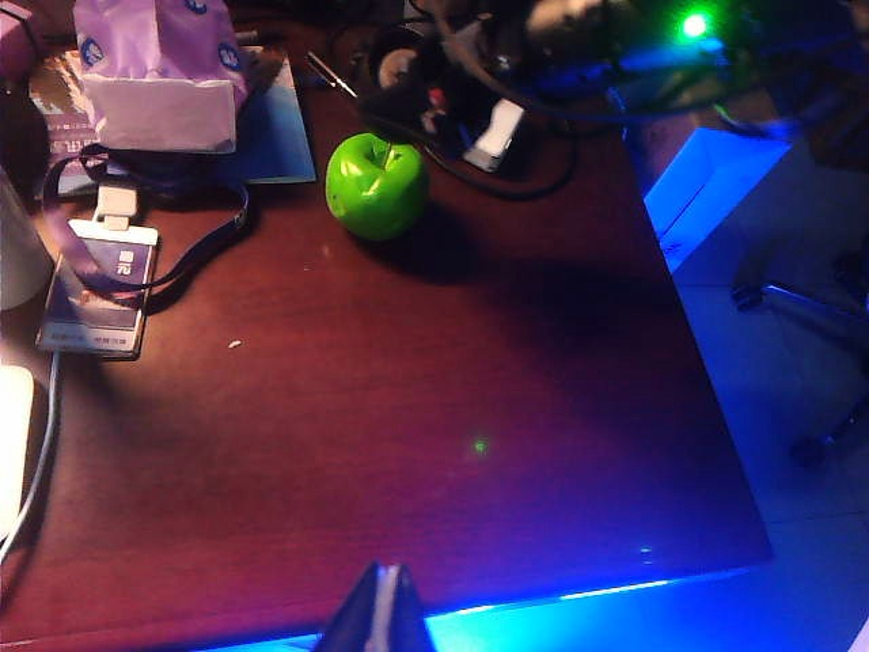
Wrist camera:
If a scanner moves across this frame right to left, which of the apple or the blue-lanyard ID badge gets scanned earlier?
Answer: The apple
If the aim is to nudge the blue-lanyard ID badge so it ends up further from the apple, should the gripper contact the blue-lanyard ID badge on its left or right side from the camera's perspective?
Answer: Right
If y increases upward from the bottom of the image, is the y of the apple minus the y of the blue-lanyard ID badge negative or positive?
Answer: Positive
